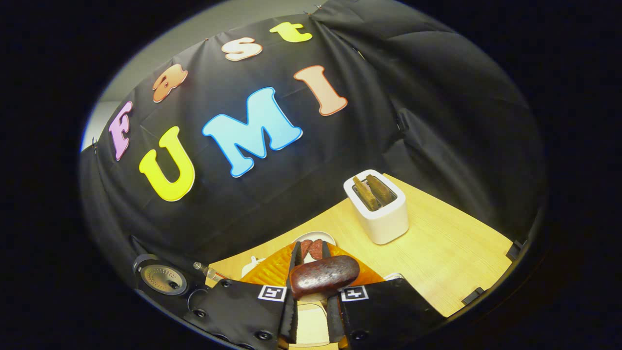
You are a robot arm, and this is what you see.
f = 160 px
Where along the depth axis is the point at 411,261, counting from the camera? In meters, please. 0.283 meters.
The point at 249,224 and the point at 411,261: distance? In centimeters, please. 66.9 centimeters.
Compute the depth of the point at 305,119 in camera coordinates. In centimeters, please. 64.3 centimeters.
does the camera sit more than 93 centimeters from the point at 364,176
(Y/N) N.
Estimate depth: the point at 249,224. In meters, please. 0.655 meters.
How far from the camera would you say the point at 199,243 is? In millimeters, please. 585 millimeters.
